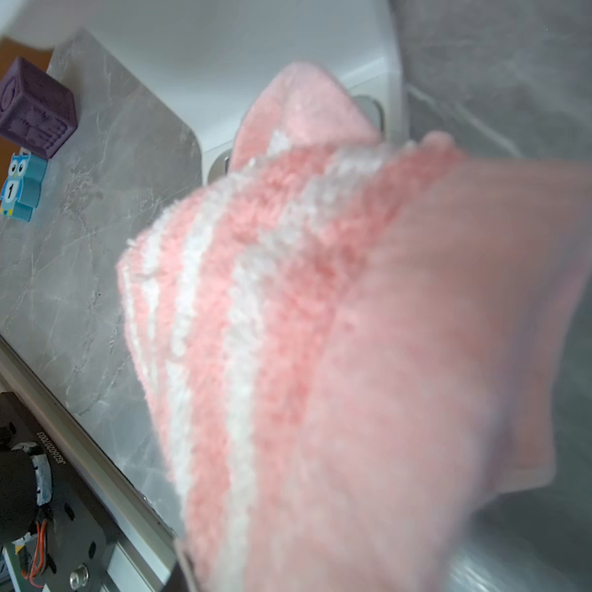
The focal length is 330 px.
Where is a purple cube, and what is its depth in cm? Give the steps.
Position in the image: (32, 105)
Edge pixels: (13, 141), (55, 80)
Size in pixels = √((55 - 13)² + (141 - 80)²) = 74 px
Real size ≈ 7.4 cm
Distance = focal length × real size / size in pixels = 330 × 7.4 / 74 = 33.0 cm
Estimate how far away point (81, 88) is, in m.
0.366
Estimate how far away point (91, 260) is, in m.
0.302
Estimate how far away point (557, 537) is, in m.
0.120
